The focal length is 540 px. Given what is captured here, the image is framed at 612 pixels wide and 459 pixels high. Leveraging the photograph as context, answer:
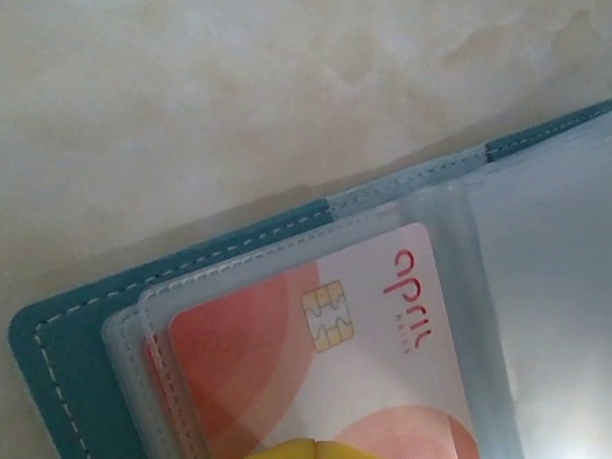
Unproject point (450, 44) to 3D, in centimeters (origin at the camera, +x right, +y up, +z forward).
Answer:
(3.3, 4.2, 12.7)

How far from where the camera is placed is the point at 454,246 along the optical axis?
115 millimetres

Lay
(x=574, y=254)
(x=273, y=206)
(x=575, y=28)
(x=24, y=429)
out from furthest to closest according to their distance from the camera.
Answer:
1. (x=575, y=28)
2. (x=574, y=254)
3. (x=273, y=206)
4. (x=24, y=429)

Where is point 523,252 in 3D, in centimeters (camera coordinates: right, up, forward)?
(4.9, -0.5, 12.1)

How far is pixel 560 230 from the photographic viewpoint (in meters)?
0.125

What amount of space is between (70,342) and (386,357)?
0.056 meters

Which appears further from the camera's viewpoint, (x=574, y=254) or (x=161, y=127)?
(x=574, y=254)

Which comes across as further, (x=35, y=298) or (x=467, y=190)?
(x=467, y=190)

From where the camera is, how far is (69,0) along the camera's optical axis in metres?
0.088

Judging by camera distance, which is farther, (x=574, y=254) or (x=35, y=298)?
(x=574, y=254)

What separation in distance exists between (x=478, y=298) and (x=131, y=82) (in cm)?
8.1

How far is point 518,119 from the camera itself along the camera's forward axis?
13.8 centimetres

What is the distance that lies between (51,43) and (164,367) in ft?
0.175

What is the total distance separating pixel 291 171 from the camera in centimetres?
10.6

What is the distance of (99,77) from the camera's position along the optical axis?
89 millimetres

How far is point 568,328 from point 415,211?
0.051m

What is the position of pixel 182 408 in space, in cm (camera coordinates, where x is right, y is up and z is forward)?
(-2.0, -2.9, 8.5)

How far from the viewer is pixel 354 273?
10.1 cm

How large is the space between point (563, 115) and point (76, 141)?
0.402ft

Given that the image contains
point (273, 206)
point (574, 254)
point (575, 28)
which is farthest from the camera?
point (575, 28)

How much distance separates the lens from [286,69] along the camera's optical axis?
4.18 inches

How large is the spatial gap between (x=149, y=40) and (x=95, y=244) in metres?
0.035

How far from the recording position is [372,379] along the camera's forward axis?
0.102 metres
